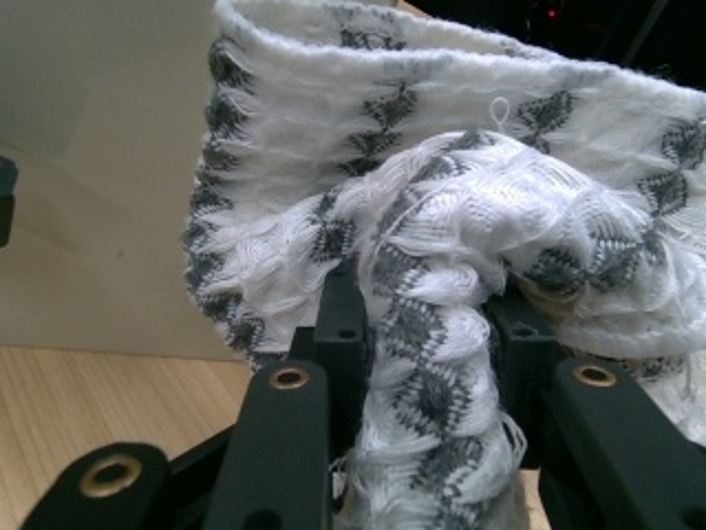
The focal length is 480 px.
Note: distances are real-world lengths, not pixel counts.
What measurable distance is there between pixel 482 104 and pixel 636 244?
1.48 inches

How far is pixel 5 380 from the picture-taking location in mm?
166

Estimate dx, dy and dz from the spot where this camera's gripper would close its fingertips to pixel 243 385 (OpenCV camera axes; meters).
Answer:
(-0.054, 0.036, 0.068)

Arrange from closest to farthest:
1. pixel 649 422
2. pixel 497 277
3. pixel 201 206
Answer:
pixel 649 422, pixel 497 277, pixel 201 206

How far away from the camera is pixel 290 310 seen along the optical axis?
0.099 meters

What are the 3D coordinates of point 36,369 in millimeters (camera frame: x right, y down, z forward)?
(-110, 37, 170)

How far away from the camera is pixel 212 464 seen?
2.72 inches

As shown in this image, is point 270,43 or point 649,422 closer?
point 649,422

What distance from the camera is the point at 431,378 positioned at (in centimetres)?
7.2

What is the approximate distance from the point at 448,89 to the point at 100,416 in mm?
152

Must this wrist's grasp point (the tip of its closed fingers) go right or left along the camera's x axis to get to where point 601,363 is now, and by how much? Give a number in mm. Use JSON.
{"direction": "right", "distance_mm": 24}

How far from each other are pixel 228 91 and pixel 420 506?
79 millimetres

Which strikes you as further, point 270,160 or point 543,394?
point 270,160

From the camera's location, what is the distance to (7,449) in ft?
0.497

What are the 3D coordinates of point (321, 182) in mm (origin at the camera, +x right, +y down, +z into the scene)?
(-6, -17, 99)

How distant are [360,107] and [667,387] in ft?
0.277

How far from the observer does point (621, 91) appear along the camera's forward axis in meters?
0.088

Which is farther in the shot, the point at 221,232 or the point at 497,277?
the point at 221,232

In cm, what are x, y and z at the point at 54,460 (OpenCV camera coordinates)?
(-9.3, 6.1, 15.1)

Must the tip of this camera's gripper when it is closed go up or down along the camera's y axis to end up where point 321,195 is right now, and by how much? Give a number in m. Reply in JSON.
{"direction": "up", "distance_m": 0.023}

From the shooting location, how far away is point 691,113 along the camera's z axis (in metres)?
0.090

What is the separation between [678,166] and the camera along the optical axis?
0.093 meters

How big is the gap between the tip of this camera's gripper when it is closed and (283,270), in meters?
0.032

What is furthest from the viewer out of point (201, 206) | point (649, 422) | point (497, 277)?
point (201, 206)

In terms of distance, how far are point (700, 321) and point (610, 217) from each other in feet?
0.098

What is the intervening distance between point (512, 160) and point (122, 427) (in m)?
0.150

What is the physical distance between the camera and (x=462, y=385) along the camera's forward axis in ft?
0.233
